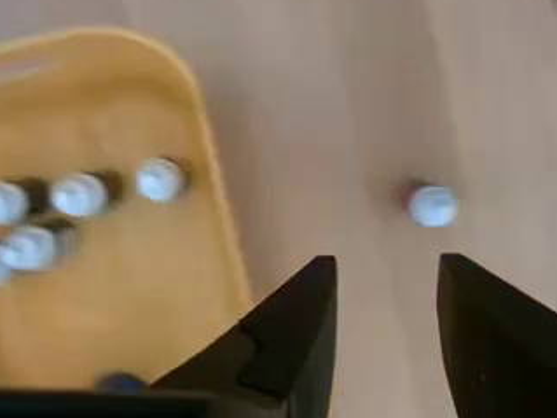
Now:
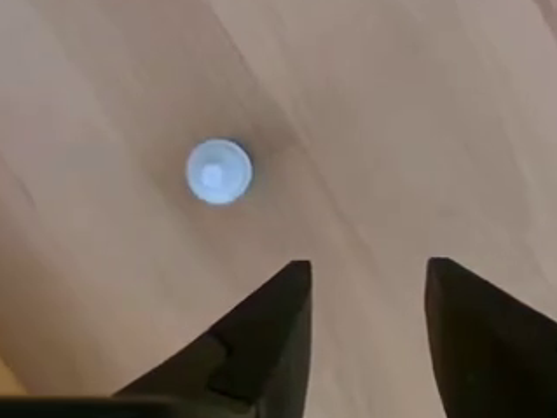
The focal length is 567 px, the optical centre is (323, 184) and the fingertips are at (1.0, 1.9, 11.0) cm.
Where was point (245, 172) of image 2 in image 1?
[453, 212]
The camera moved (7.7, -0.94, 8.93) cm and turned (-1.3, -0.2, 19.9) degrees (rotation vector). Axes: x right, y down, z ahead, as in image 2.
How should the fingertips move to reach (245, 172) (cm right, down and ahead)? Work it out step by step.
Match in image 1: (453, 212)
Lens distortion: small
With the camera's turn undone = (453, 212) rotated by (1.3, 0.2, -19.9) degrees = (455, 153)
Disparity in x = 455 - 245 = 210 px
Pixels from centre = 455 - 323 = 132 px
Depth = (focal length · move right - pixels from centre · move ahead) / disparity = (567 · 7.7 - 132 · 8.93) / 210 = (4365.9 - 1178.76) / 210 = 3187.14 / 210 = 15.2 cm
Right of the camera = (x - centre x) · depth / focal length = (245 - 323) · 15.2 / 567 = -2.1 cm
Down from the camera = (y - centre y) · depth / focal length = (172 - 184) · 15.2 / 567 = -0.3 cm
From the fingertips = (right, down, depth) - fingertips = (-2.1, -0.3, 15.2) - (1.0, 1.9, 11.0) = (-3.1, -2.2, 4.2) cm
If I closed now, would that point be between the fingertips? no
